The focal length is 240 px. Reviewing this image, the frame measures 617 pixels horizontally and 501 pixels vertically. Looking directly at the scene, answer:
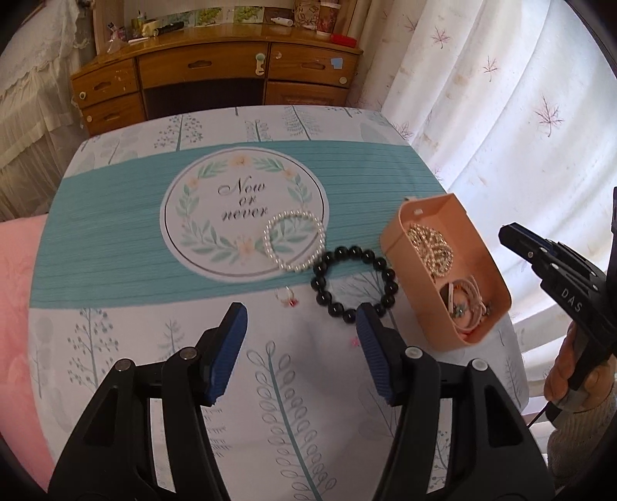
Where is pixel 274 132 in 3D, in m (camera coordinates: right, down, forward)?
(-0.045, -0.180, 0.357)

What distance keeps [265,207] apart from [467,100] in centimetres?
50.1

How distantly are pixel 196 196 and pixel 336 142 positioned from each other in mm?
242

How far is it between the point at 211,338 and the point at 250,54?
901mm

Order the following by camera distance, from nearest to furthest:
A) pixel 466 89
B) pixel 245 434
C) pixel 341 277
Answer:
pixel 245 434 < pixel 341 277 < pixel 466 89

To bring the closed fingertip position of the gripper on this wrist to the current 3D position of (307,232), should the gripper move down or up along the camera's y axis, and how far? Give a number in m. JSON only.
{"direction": "up", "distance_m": 0.046}

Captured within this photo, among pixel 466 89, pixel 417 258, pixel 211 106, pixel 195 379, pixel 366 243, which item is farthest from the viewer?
pixel 211 106

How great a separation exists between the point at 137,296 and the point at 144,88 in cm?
89.4

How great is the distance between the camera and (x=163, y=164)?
0.939 ft

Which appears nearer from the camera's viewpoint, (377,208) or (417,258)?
(417,258)

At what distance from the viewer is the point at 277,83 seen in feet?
2.473

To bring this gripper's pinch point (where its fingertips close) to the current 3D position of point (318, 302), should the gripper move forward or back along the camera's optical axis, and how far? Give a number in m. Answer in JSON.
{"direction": "forward", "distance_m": 0.088}

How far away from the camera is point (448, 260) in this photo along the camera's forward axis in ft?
0.863

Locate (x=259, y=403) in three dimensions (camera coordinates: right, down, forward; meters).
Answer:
(-0.037, 0.138, 0.167)

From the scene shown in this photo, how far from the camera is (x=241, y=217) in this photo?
261 mm

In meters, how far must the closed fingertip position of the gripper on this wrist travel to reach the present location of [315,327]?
0.093

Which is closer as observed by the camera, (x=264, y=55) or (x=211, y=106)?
(x=264, y=55)

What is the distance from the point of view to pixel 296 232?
26.2 centimetres

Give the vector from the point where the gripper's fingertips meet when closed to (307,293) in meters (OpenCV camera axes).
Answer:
(0.005, 0.015, 0.097)

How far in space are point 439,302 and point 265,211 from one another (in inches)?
8.29

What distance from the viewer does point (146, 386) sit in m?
0.059

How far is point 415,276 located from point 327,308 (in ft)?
0.316

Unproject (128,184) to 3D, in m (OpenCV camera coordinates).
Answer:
(-0.243, -0.082, 0.261)

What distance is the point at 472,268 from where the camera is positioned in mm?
268

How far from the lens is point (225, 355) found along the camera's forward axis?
84 mm

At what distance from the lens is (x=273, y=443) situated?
0.486ft

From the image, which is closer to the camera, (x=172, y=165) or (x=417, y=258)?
(x=417, y=258)
